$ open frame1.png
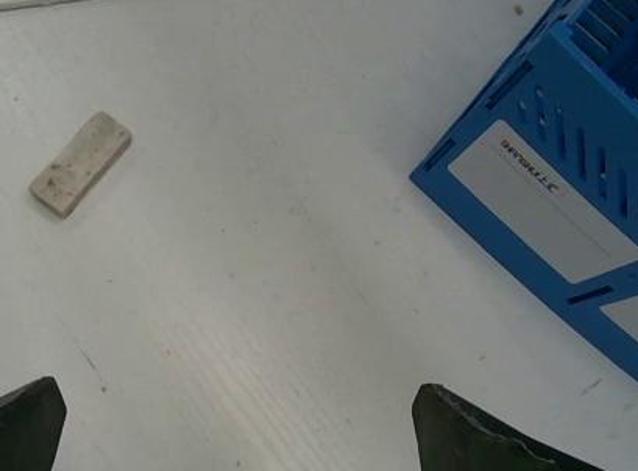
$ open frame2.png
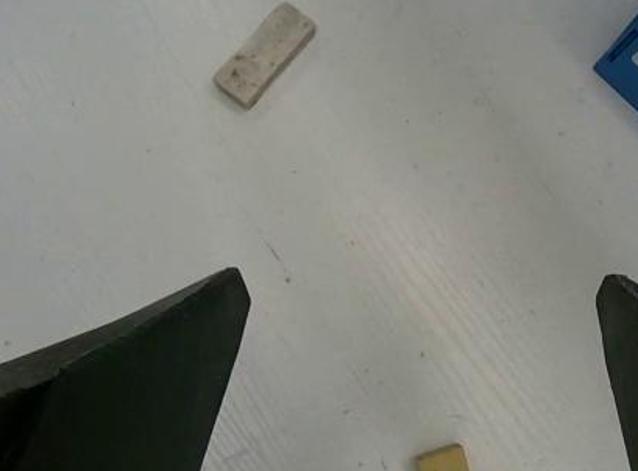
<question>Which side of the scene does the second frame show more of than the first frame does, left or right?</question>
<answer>left</answer>
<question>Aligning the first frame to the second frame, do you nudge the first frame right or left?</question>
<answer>right</answer>
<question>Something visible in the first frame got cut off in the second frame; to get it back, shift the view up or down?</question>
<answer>up</answer>
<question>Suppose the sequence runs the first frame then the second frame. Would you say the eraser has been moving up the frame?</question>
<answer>yes</answer>
